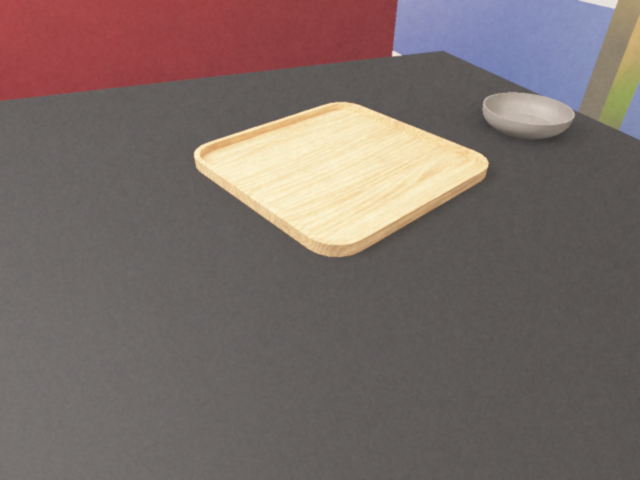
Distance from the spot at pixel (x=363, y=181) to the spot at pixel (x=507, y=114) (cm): 25.7cm
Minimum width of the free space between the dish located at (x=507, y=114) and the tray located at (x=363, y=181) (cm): 7.1cm
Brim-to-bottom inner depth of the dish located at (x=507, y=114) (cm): 2.2cm
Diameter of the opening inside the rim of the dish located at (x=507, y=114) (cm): 9.7cm
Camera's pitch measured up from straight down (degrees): 53°
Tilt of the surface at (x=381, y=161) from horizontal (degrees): 0°
